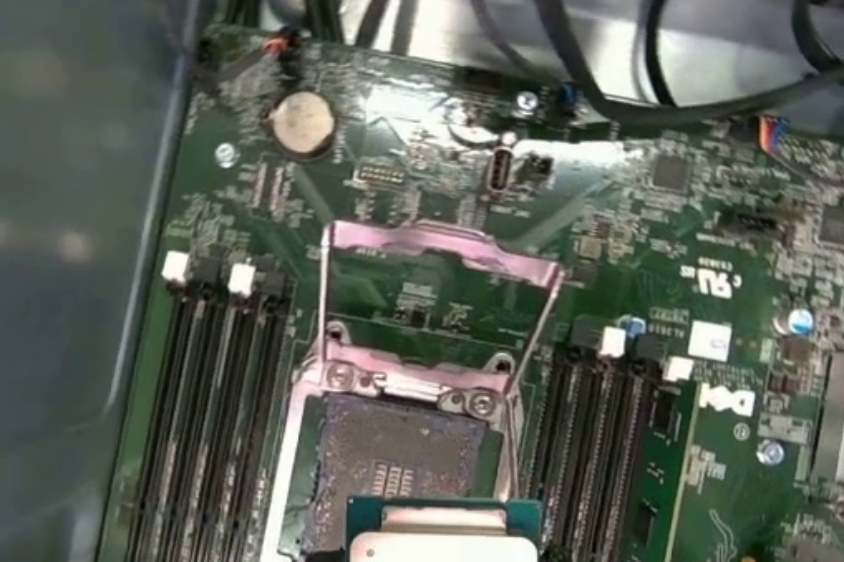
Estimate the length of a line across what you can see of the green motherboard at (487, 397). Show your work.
Real size: about 22.4 cm
Edge pixels: (143, 336), (812, 456)
Size in pixels = sqrt((812 - 143)^2 + (456 - 336)^2) = 680 px
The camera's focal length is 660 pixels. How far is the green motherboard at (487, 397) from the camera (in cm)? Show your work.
Distance from the camera = focal length * real size / size in pixels = 660 * 22.4 / 680 = 21.7 cm
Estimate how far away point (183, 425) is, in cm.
21.4
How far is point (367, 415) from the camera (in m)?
0.212
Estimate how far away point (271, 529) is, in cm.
21.3
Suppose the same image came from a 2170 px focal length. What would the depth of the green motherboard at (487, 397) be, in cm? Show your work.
Distance from the camera = focal length * real size / size in pixels = 2170 * 22.4 / 680 = 71.5 cm
